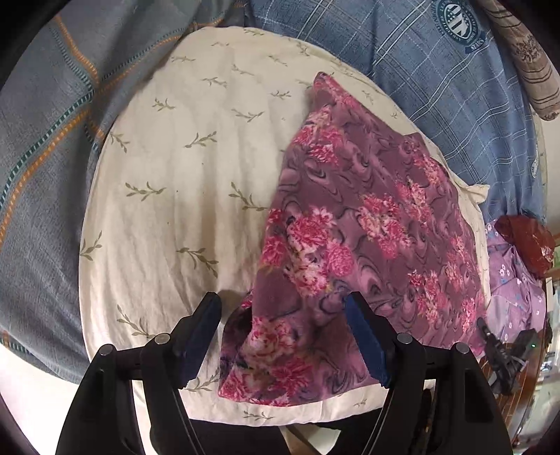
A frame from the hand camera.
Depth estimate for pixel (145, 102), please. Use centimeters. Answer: 12.2cm
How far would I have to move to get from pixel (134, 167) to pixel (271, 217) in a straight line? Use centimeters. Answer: 9.3cm
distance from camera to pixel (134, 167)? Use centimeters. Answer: 10.9cm
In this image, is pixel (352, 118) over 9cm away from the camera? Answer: Yes
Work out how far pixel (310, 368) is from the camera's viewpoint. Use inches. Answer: 4.1in
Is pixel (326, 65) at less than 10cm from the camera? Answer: No
